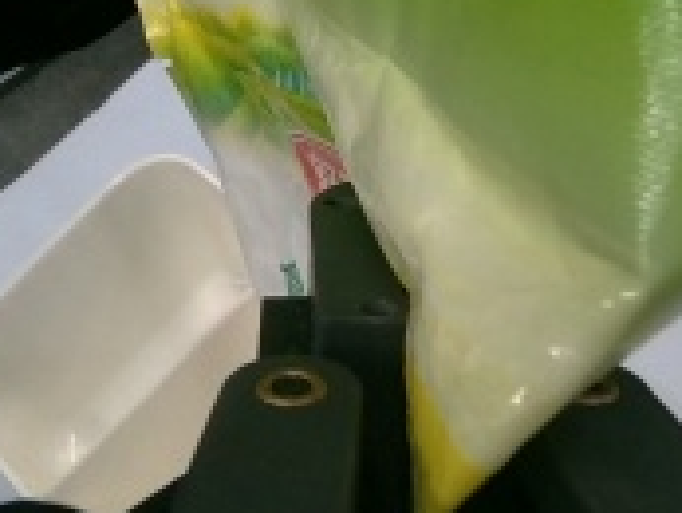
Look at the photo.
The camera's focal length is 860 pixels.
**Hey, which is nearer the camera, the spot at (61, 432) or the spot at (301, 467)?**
The spot at (301, 467)

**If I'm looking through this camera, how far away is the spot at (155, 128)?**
49.1 centimeters

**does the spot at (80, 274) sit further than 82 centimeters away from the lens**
No

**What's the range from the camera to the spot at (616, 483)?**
6.3 centimeters

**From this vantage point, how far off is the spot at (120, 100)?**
51.2 centimeters

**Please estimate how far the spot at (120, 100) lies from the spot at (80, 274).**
18.3 centimeters

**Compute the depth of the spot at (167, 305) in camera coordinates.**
39.8 centimeters

